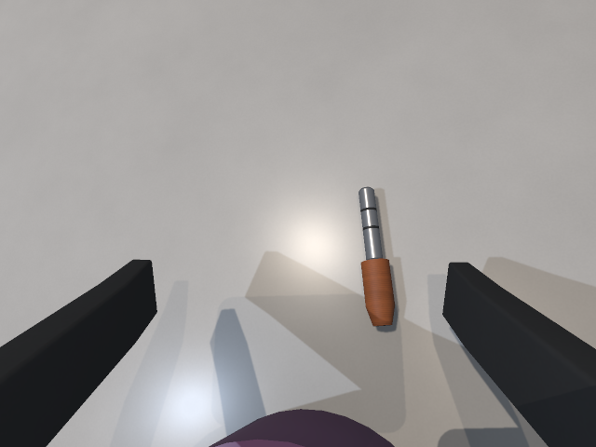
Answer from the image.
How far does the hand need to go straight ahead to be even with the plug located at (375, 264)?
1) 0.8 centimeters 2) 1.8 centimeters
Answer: 2) 1.8 centimeters
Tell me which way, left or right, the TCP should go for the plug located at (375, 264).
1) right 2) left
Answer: 1) right
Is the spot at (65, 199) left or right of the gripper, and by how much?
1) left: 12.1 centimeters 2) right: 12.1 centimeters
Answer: 1) left: 12.1 centimeters
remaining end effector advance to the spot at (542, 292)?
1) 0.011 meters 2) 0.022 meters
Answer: 1) 0.011 meters
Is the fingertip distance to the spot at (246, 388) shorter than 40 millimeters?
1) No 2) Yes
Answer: 1) No
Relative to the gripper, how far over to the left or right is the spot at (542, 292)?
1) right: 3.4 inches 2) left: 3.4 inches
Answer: 1) right: 3.4 inches
